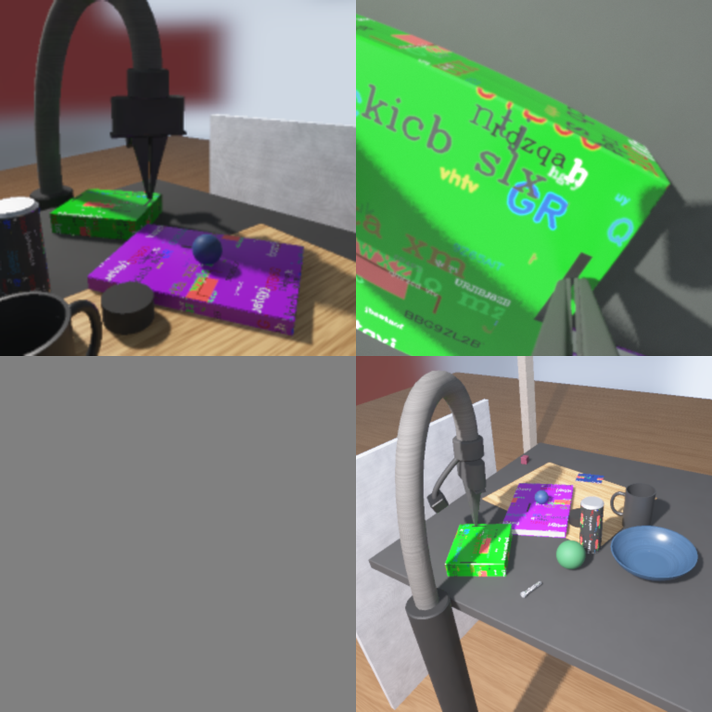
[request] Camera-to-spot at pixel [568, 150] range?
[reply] about 9.0 centimeters
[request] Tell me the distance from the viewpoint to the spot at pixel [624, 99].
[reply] about 11.8 centimeters
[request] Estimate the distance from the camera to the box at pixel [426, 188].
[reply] about 9.9 centimeters
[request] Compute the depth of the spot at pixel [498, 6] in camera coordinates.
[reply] about 10.9 centimeters
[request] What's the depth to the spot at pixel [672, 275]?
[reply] about 14.8 centimeters
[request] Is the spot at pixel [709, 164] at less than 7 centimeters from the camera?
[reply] no
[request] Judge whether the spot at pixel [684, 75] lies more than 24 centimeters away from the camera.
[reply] no
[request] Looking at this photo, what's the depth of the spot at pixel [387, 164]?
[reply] about 9.7 centimeters
